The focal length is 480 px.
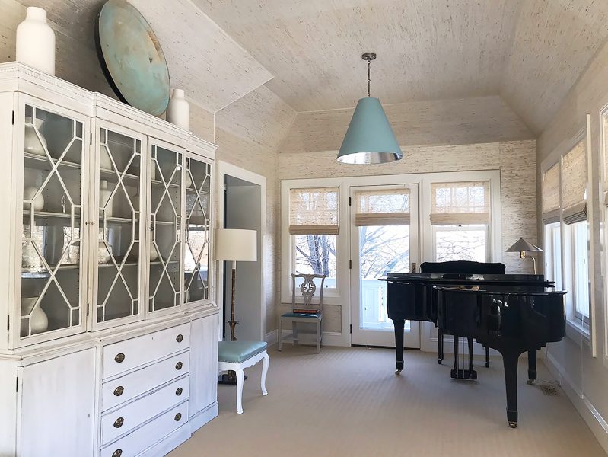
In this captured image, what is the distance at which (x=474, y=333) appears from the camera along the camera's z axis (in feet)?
11.9

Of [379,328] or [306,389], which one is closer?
[306,389]

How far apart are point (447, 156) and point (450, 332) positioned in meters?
2.88

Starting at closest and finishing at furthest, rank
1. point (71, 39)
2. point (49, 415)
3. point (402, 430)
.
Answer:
point (49, 415)
point (71, 39)
point (402, 430)

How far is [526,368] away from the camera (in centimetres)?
522

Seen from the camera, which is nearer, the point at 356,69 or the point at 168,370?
the point at 168,370

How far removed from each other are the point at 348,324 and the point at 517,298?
3089 millimetres

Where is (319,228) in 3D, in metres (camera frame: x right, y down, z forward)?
(0.21, -0.01, 6.48)

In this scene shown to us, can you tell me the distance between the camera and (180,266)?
10.9ft

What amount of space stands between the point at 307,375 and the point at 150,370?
2.29 meters

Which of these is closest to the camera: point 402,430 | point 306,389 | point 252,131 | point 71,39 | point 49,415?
point 49,415

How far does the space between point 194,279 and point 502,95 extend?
403 cm

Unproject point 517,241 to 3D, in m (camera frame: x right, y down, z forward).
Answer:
(2.29, 0.14, 5.13)

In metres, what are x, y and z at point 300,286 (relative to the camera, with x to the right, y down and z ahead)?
(-0.05, 0.78, 6.41)

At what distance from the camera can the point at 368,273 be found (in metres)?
6.33

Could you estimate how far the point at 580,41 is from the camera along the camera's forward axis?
128 inches

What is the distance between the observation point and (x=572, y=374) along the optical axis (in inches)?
167

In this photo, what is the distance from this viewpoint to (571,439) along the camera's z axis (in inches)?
132

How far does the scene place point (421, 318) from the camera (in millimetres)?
4656

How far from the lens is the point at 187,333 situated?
3357 mm

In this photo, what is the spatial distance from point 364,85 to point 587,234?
2.68 meters

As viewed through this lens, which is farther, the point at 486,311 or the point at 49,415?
the point at 486,311

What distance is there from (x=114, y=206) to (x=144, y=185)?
11.5 inches
